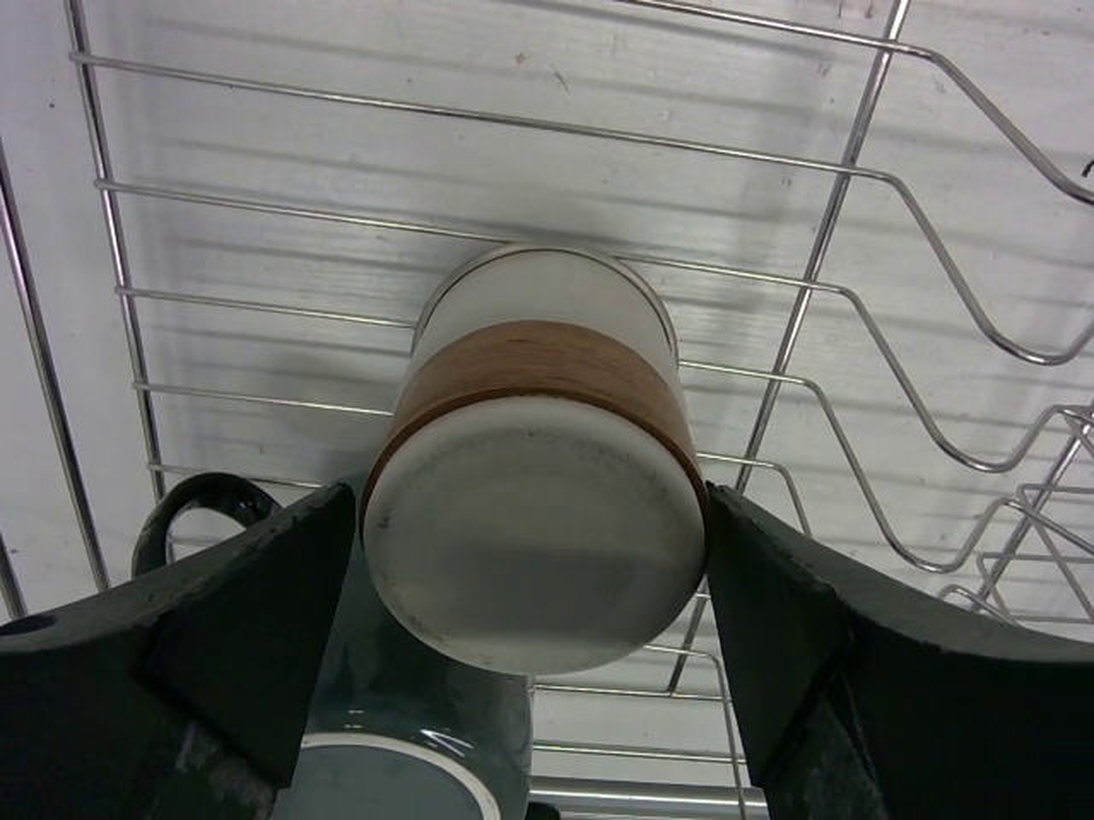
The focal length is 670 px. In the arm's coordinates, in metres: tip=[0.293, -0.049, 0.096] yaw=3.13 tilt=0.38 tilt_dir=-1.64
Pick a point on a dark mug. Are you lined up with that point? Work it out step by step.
Dark mug: at (419, 735)
Where the gripper would land: (520, 525)
Error right in the image ≈ -0.023 m
Error up in the image ≈ -0.041 m
Image right, in the arm's axes = (cos(yaw), sin(yaw)) = (cos(3.13), sin(3.13)) = (-1.000, 0.012)
Image up, in the arm's axes = (-sin(yaw), cos(yaw)) = (-0.012, -1.000)
Move = error right * image right + error up * image up = -0.023 * (-1.000, 0.012) + (-0.041) * (-0.012, -1.000) = (0.023, 0.041) m
New position = tip + move = (0.293, -0.049) + (0.023, 0.041) = (0.316, -0.008) m
Distance to move = sqrt(0.023^2 + 0.041^2) = 0.047 m
Lined up (within 0.02 m)? 0.047 >= 0.02, so no
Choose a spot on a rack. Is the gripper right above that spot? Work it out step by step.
Rack: at (655, 795)
Where the gripper would land: (520, 525)
Error right in the image ≈ 0.067 m
Error up in the image ≈ -0.245 m
Image right, in the arm's axes = (cos(yaw), sin(yaw)) = (cos(3.13), sin(3.13)) = (-1.000, 0.012)
Image up, in the arm's axes = (-sin(yaw), cos(yaw)) = (-0.012, -1.000)
Move = error right * image right + error up * image up = 0.067 * (-1.000, 0.012) + (-0.245) * (-0.012, -1.000) = (-0.064, 0.246) m
New position = tip + move = (0.293, -0.049) + (-0.064, 0.246) = (0.229, 0.197) m
Distance to move = sqrt((-0.064)^2 + 0.246^2) = 0.254 m
Lined up (within 0.02 m)? 0.254 >= 0.02, so no
